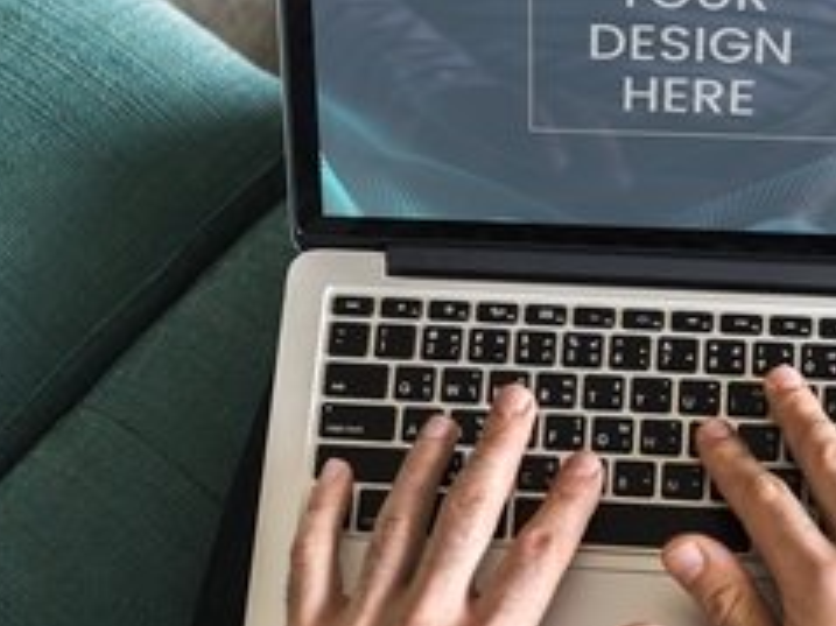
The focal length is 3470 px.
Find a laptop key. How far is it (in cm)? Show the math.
Position in the image: (648, 526)
Edges: (512, 519), (746, 529)
Size in the image = √((746 − 512)² + (529 − 519)²) = 234 px
Physical size ≈ 9.2 cm
Depth = focal length × physical size / size in the image = 3470 × 9.2 / 234 = 136.4 cm
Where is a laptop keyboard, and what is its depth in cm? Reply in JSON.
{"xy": [638, 396], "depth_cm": 138.3}
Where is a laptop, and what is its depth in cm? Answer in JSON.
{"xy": [669, 169], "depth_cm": 139.1}
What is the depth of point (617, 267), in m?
1.41
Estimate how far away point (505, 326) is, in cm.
139.6
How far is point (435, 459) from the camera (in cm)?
135.3
